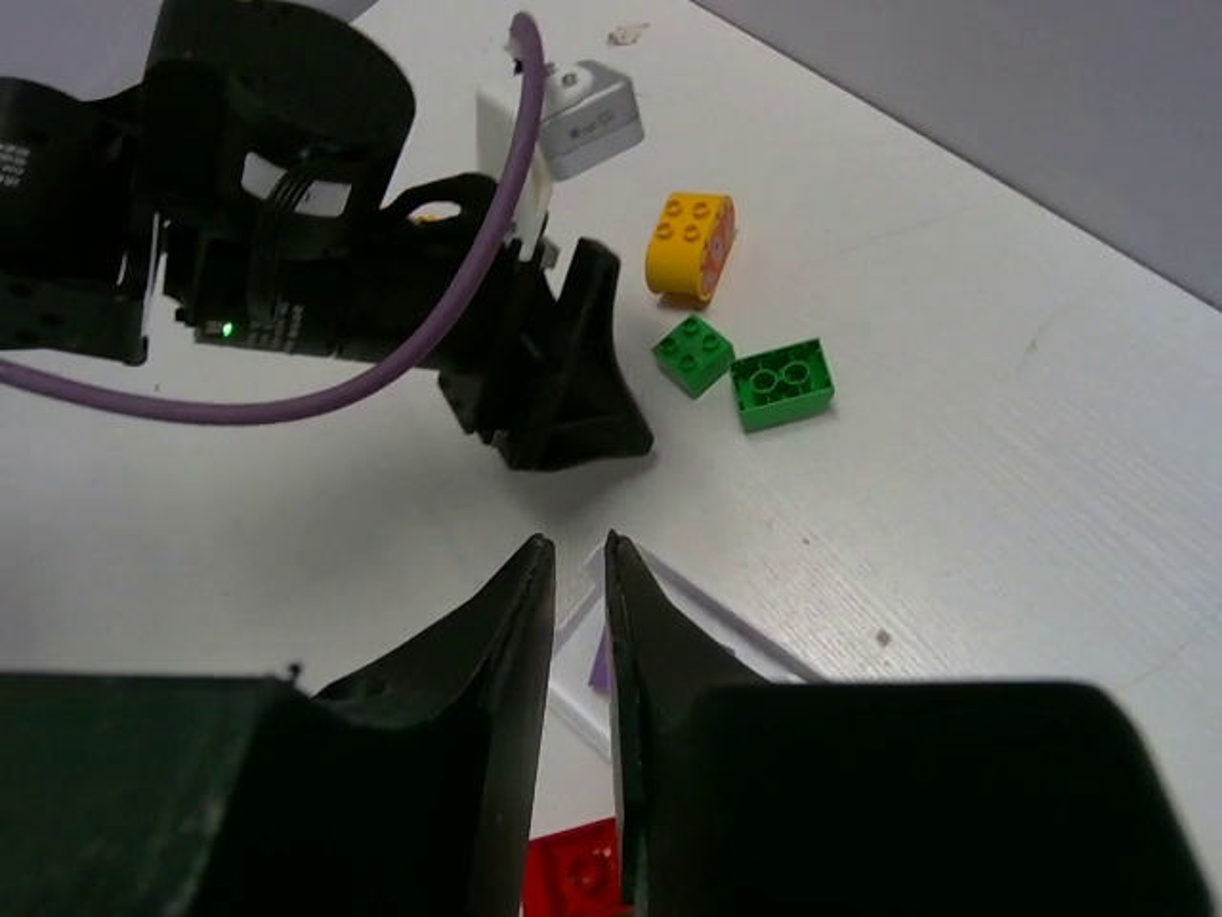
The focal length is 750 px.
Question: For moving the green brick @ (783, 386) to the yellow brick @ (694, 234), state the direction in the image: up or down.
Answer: up

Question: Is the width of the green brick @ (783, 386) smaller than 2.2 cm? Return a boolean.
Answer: False

